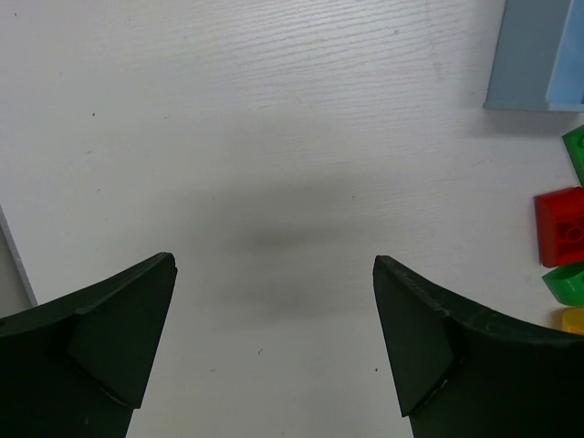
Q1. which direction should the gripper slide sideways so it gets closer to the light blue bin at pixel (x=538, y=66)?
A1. Right

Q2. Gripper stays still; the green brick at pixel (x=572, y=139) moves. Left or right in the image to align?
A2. Left

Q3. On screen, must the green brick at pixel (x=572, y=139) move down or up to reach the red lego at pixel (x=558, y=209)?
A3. Down

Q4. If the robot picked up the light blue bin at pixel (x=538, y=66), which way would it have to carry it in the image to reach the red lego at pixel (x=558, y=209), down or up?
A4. Down

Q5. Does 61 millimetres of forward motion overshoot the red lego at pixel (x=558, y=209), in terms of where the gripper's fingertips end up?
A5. No

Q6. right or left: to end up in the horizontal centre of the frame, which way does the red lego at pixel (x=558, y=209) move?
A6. Left

